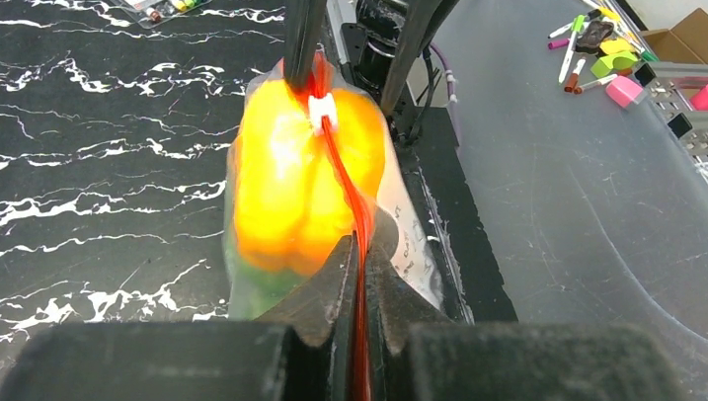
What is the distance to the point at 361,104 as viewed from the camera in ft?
0.606

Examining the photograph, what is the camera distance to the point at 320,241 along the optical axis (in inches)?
6.57

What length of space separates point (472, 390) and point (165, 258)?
15.72 inches

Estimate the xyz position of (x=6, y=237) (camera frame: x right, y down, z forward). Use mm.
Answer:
(-296, 32, 369)

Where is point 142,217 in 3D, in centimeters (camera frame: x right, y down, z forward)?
(-19.6, 1.6, 40.1)

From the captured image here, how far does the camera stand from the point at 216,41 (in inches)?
21.04

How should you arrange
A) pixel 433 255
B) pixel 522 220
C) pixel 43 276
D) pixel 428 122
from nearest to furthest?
pixel 43 276 < pixel 433 255 < pixel 522 220 < pixel 428 122

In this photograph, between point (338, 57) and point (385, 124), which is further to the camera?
point (338, 57)

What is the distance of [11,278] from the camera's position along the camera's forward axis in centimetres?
35.4

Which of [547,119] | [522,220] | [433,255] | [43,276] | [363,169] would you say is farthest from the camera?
[547,119]

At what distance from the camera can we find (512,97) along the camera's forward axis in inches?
23.45

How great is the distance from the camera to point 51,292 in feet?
1.162

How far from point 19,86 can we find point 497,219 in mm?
529

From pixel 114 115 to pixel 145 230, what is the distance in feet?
0.469

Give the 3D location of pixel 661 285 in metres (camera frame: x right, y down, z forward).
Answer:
(0.359, 0.100, 0.482)

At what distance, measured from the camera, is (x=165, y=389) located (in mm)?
32

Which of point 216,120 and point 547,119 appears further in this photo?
point 547,119

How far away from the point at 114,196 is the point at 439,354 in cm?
44.0

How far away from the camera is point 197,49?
1.712 feet

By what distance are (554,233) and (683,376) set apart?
193 millimetres

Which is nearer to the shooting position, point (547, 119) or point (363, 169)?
point (363, 169)

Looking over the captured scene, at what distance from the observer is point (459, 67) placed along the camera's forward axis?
606mm

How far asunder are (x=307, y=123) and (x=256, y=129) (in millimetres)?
23
